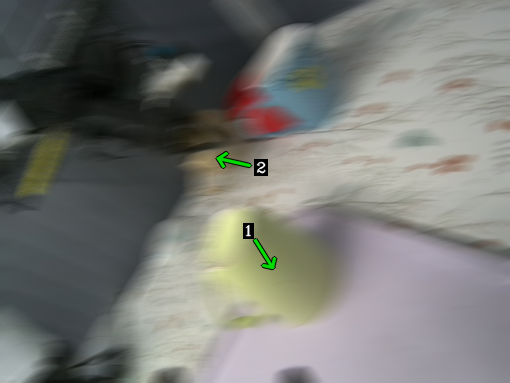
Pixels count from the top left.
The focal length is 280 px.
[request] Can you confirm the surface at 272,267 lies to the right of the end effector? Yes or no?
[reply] Yes.
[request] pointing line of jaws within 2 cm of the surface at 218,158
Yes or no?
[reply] No.
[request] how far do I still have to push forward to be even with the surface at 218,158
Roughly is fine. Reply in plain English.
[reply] The forward distance from the fingertips along the gripper's axis to the surface at 218,158 is 40 cm.
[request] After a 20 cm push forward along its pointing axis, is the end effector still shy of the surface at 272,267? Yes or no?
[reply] No.
